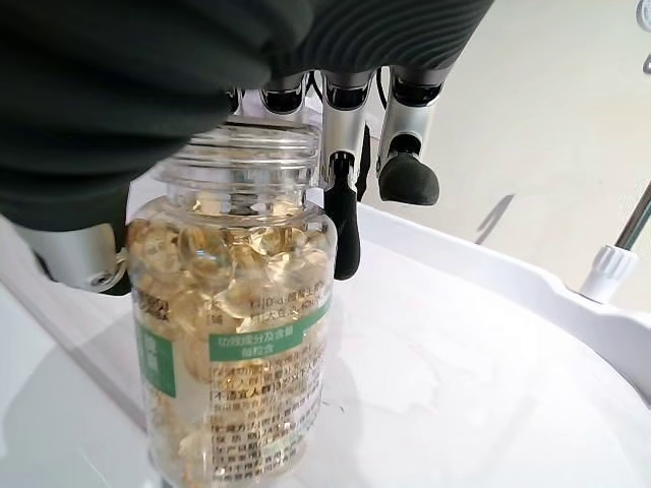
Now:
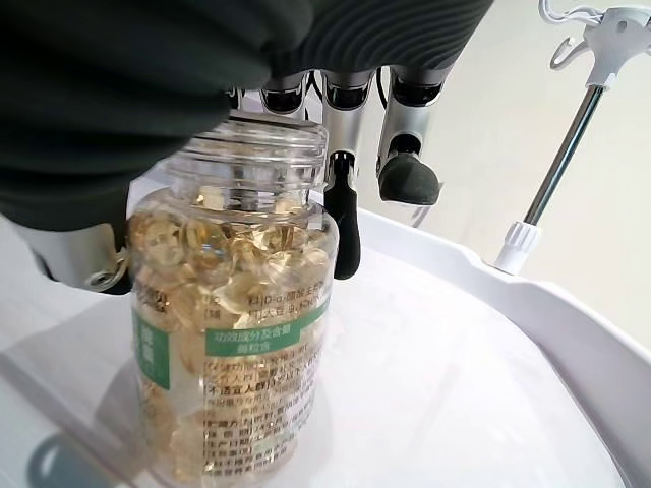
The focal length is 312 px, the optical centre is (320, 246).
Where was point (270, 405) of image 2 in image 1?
moved
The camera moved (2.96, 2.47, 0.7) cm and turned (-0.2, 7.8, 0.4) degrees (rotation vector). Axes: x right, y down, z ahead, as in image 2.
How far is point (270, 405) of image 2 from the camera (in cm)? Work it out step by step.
In image 1: it moved, so can't triangulate
Depth by eye ≈ 8.8 cm
